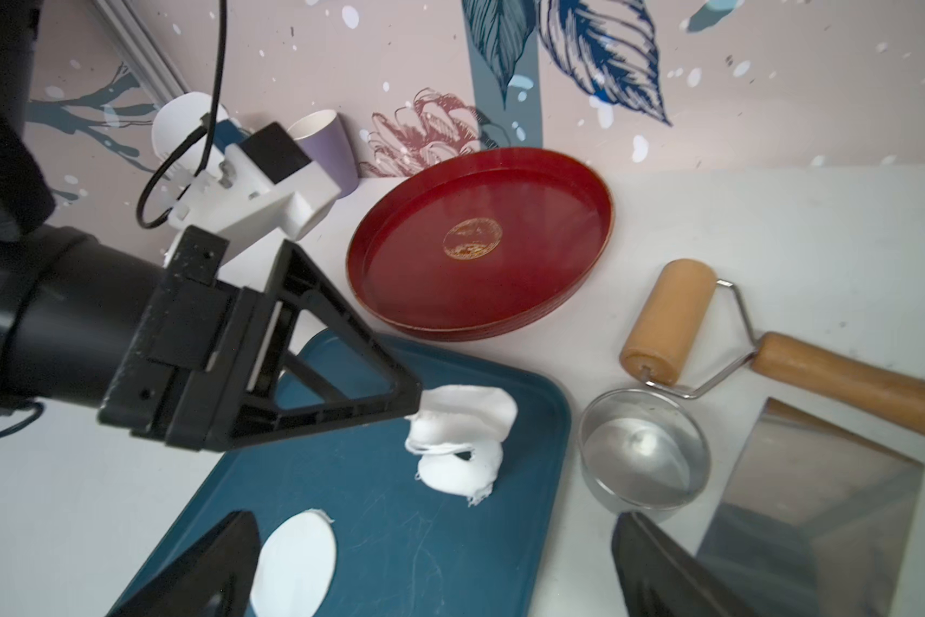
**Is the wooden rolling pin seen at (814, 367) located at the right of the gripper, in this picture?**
yes

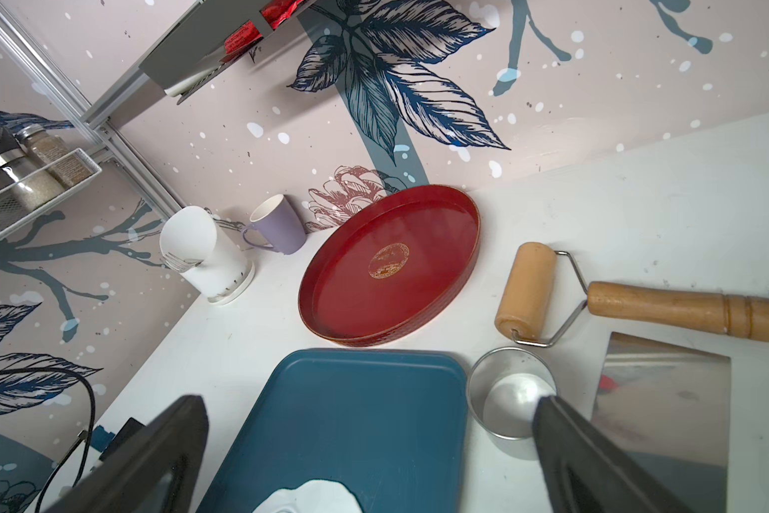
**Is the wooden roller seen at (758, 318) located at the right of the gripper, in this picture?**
yes

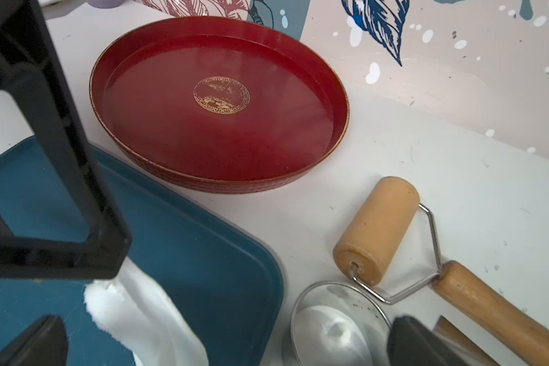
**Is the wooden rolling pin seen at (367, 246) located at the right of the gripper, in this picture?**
yes

